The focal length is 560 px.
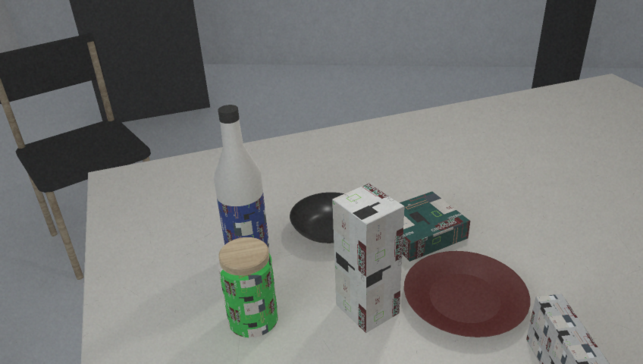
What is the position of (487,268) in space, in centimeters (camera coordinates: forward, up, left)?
(94.2, -14.6, -28.0)

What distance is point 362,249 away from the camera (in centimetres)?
77.2

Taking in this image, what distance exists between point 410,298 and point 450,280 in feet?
0.298

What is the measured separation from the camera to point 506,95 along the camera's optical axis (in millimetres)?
1559

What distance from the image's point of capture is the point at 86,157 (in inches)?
88.02

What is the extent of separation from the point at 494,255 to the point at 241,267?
0.467m

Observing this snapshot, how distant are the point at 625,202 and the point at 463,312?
0.476 m

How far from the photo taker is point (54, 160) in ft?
7.301

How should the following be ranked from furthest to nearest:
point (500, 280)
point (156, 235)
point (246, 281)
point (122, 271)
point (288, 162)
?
point (288, 162) → point (156, 235) → point (122, 271) → point (500, 280) → point (246, 281)

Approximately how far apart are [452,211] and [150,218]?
23.35 inches

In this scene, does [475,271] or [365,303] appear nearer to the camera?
[365,303]

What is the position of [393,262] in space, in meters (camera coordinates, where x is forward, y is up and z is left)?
(0.812, -0.117, -0.104)

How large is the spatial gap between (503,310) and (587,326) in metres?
0.122

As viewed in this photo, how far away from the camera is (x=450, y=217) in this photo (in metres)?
1.020

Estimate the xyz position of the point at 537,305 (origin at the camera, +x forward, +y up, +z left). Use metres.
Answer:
(0.776, -0.172, -0.300)

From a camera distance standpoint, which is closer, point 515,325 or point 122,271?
point 515,325

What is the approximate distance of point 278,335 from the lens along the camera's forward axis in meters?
0.853

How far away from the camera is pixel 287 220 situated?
1103 mm

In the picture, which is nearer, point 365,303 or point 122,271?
point 365,303

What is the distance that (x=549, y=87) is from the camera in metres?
1.591

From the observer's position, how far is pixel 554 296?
2.552 feet

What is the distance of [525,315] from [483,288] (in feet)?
0.294

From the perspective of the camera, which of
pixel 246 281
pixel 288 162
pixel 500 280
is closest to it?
pixel 246 281
